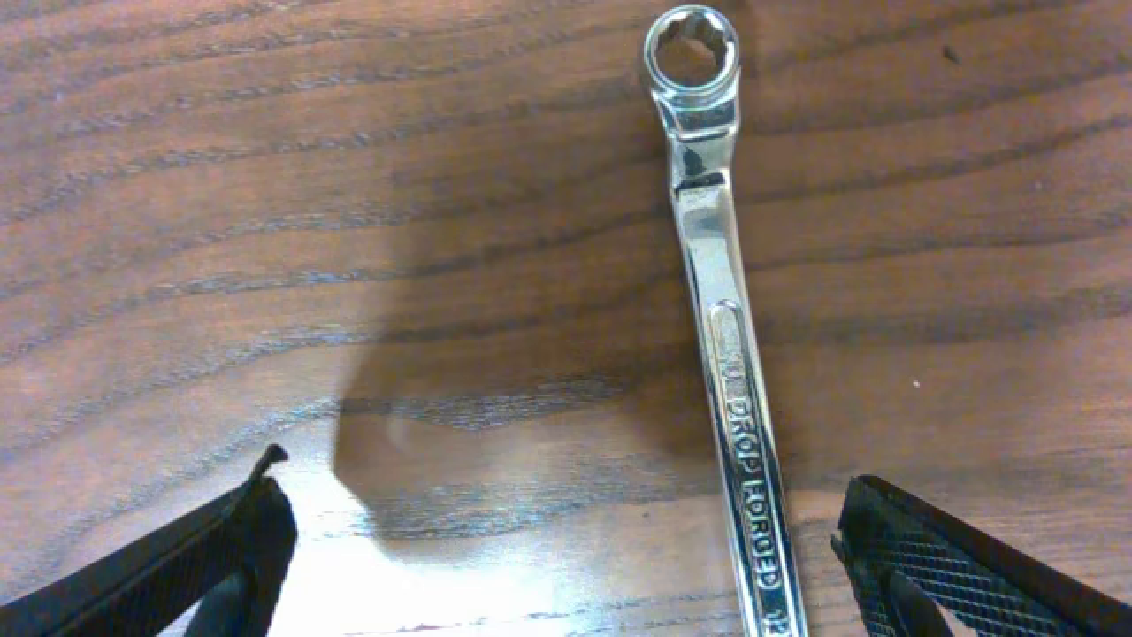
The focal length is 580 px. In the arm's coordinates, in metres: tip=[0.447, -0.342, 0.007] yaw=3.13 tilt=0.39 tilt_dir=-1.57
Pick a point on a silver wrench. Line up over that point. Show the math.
Silver wrench: pixel (697, 108)
Where the gripper would land: (560, 498)
Offset right in the picture ≈ 0.022 m
Offset up in the picture ≈ 0.069 m
Picture right, in the arm's axes = (cos(yaw), sin(yaw)) = (cos(3.13), sin(3.13)) = (-1.000, 0.012)
Picture up, in the arm's axes = (-sin(yaw), cos(yaw)) = (-0.012, -1.000)
Move = offset right · picture right + offset up · picture up = 0.022 · (-1.000, 0.012) + 0.069 · (-0.012, -1.000) = (-0.023, -0.069) m
Goal = tip + move = (0.447, -0.342) + (-0.023, -0.069) = (0.424, -0.411) m
Length of the move = √((-0.023)² + (-0.069)²) = 0.073 m
Already lined up (within 0.02 m)? 0.073 ≥ 0.02, so no
